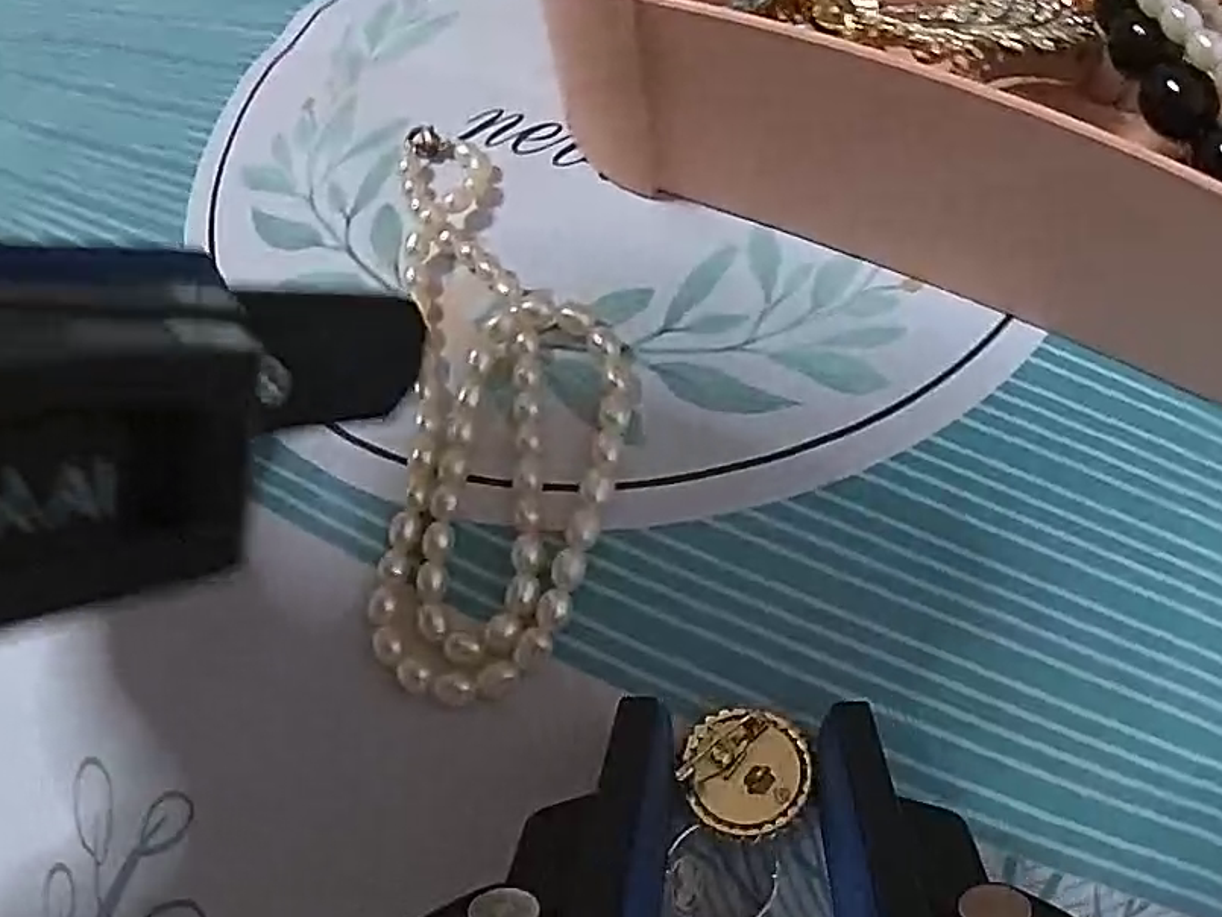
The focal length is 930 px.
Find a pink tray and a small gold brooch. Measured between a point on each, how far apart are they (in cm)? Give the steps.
Pink tray: at (1004, 225), depth ≈ 14.3 cm
Small gold brooch: at (746, 779), depth ≈ 12.4 cm
Gap in the image plane ≈ 9.3 cm
Depth gap = 14.3 - 12.4 = 1.9 cm
Straight-line distance = √(gap in the image plane² + depth gap²) = √(9.3² + 1.9²) = 9.5 cm
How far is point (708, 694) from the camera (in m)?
0.135
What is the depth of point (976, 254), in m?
0.151
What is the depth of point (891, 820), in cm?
9.3
